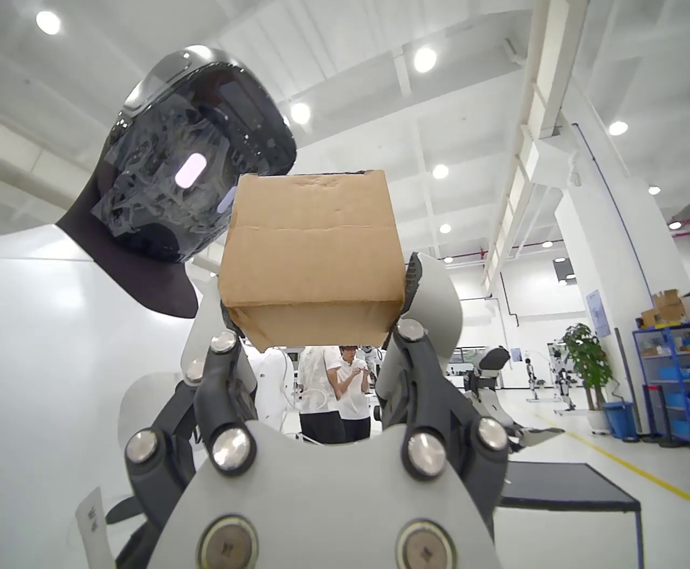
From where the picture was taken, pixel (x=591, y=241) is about 380.3cm away.
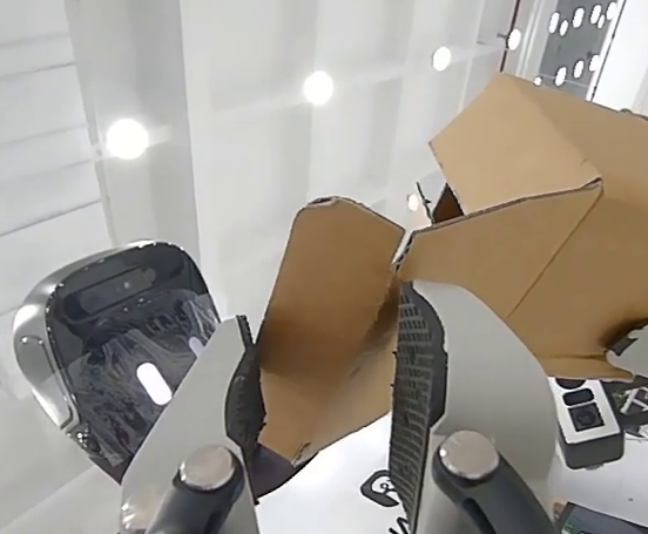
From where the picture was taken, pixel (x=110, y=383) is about 45.9cm away.
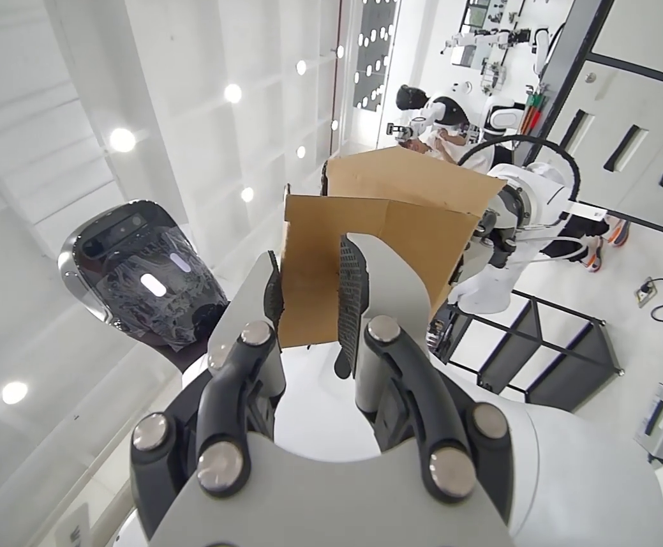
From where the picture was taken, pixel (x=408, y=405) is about 7.4cm away.
